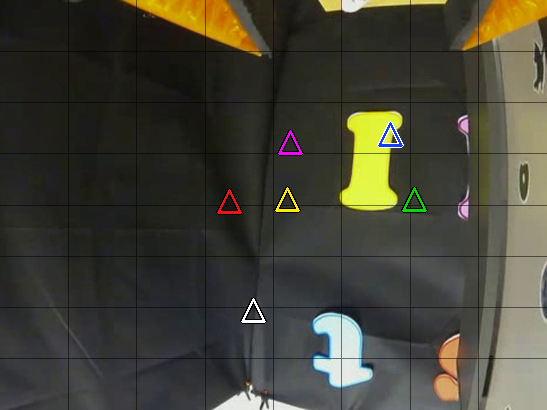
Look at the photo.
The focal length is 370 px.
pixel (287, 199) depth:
110 centimetres
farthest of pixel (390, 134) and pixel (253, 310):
pixel (253, 310)
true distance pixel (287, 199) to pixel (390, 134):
37 centimetres
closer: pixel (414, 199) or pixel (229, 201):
pixel (414, 199)
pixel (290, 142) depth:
110 centimetres
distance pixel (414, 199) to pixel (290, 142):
43 centimetres
